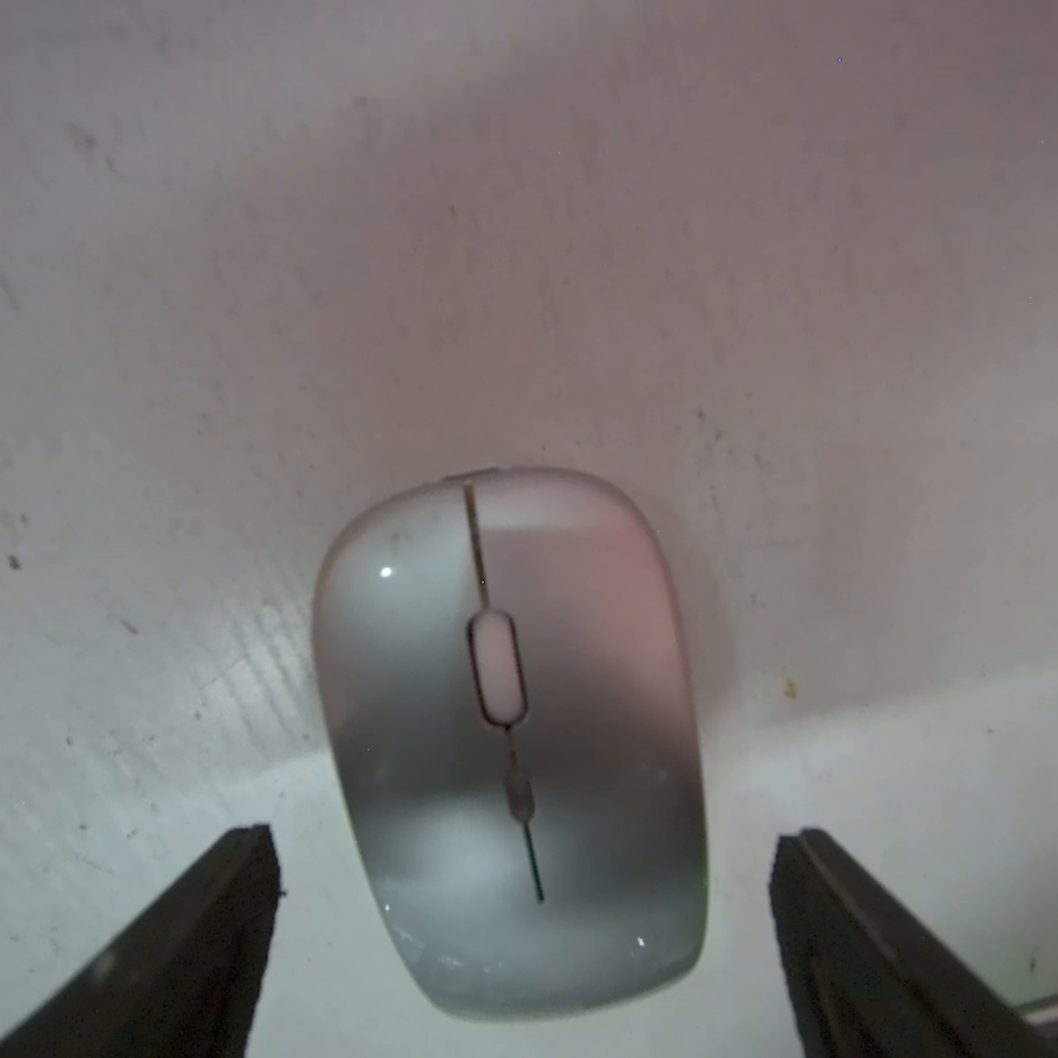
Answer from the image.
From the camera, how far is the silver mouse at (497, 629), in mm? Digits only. 90
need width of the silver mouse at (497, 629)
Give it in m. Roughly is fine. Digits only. 0.06
